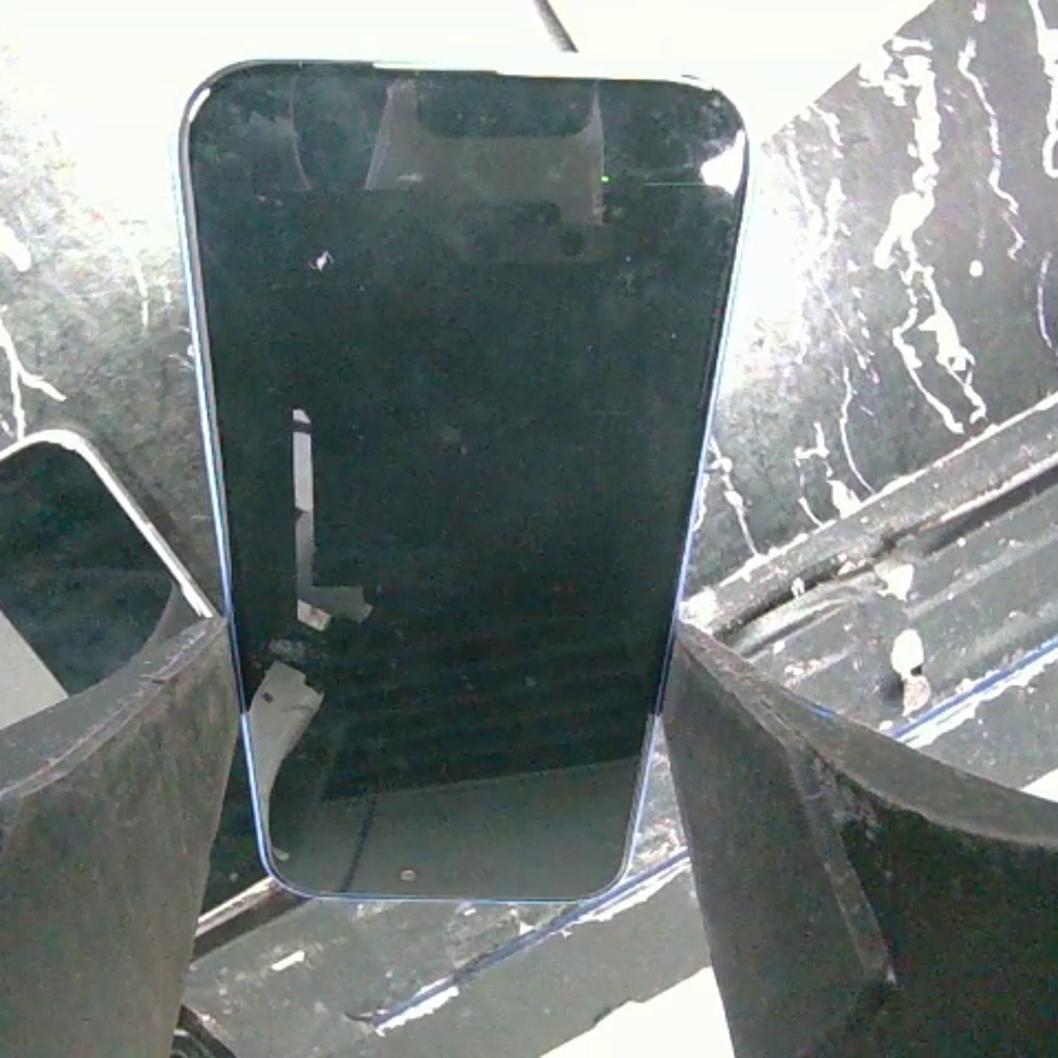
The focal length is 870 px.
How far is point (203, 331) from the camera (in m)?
0.11
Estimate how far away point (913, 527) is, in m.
0.29
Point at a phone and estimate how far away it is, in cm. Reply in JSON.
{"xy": [461, 274], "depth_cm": 10.8}
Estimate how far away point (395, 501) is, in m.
0.12
